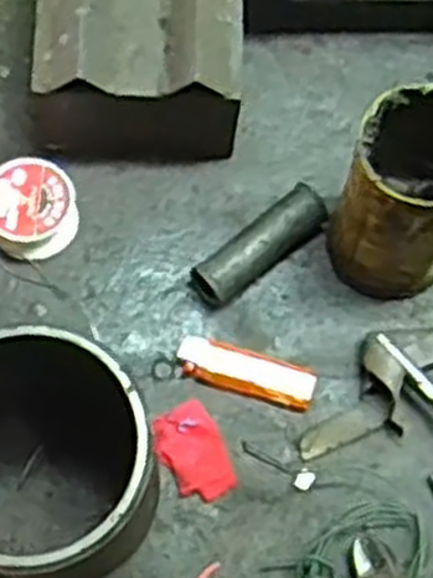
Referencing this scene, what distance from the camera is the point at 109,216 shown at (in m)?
0.61

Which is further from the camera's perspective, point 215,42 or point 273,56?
point 273,56

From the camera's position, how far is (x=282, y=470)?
56.2 cm

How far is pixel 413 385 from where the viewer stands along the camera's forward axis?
572mm

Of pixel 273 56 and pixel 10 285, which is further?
pixel 273 56

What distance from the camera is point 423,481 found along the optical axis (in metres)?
0.56

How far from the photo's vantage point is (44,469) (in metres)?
0.55

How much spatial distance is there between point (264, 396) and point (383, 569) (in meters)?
0.12

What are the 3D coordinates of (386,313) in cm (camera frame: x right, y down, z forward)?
(10.3, 1.5, 59.8)

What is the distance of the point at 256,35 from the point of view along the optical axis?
0.67 m

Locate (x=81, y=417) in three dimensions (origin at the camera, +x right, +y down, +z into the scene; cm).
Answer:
(-7.6, 7.3, 54.9)

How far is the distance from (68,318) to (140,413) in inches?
6.63

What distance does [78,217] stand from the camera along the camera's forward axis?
605 millimetres

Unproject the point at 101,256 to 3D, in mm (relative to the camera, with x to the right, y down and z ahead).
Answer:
(-71, -20, 605)

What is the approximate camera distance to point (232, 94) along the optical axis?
571 mm

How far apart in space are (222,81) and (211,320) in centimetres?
14.0

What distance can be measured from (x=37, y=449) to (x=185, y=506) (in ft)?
0.29

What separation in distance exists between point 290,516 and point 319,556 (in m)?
0.03

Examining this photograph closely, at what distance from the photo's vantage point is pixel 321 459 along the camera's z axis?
1.856 feet

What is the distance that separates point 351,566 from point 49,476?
176mm
